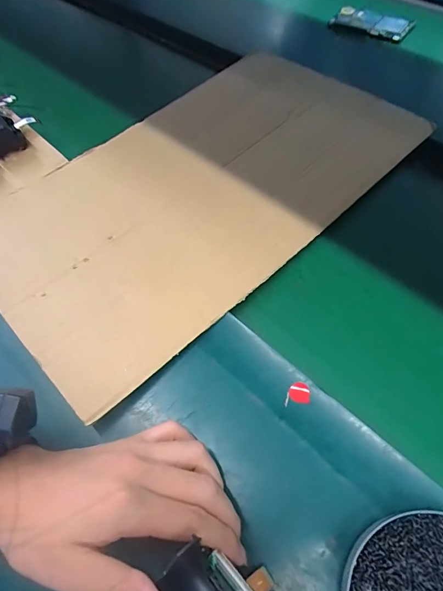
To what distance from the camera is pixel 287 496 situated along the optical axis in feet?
0.88

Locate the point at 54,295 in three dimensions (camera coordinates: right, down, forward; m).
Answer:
(-0.163, 0.000, 0.361)

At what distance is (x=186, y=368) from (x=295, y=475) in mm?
121

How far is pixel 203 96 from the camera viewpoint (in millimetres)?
501

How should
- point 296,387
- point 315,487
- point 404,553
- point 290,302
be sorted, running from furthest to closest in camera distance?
1. point 290,302
2. point 296,387
3. point 315,487
4. point 404,553

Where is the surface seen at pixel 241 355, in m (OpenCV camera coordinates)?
(0.018, 0.053, 0.322)

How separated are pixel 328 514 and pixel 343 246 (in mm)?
247

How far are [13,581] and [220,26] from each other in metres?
0.92

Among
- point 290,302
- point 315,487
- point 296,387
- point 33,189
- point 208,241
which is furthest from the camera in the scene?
point 33,189

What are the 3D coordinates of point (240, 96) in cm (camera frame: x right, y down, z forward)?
(2.5, -26.2, 50.0)

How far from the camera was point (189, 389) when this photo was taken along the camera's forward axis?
31.1cm

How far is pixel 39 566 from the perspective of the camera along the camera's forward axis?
0.667 feet

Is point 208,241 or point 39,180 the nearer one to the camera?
point 208,241

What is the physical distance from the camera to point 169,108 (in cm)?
50.6

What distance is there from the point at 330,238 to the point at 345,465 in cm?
22.0

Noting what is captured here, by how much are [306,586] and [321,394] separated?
129 mm

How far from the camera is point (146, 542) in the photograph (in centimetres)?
21.3

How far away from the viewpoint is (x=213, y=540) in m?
0.22

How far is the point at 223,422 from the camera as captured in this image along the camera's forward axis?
29.7 centimetres

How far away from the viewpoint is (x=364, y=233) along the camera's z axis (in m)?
0.39

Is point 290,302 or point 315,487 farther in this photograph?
point 290,302

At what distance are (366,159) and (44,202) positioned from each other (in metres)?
0.39

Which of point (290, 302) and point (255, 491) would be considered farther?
point (290, 302)
